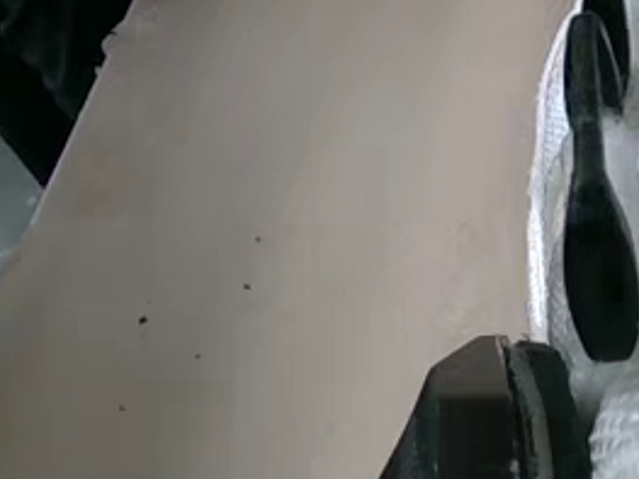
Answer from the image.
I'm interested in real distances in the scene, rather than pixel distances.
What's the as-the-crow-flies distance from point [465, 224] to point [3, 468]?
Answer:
8.7 cm.
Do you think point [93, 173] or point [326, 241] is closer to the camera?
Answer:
Point [326, 241].
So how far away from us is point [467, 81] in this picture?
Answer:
18.6 cm.
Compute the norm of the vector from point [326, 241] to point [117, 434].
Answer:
4.8 cm.
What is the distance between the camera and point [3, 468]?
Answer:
16.5 cm.
